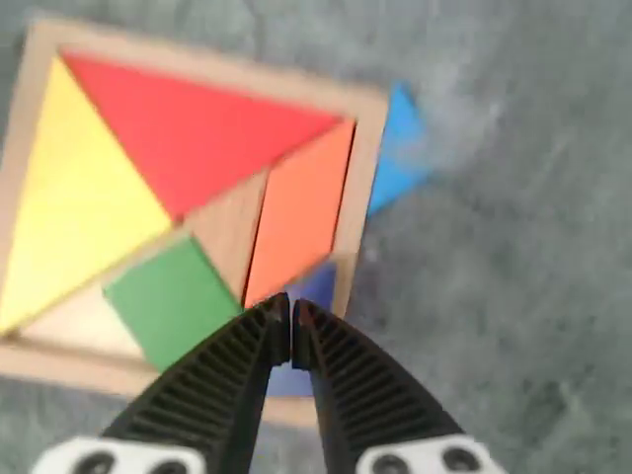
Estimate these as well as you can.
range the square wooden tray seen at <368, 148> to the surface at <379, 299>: 0.055 m
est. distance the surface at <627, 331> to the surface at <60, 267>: 0.204 m
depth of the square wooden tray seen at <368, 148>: 0.155 m
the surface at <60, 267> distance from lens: 0.150 m
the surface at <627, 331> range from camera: 0.168 m
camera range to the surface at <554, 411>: 0.168 m
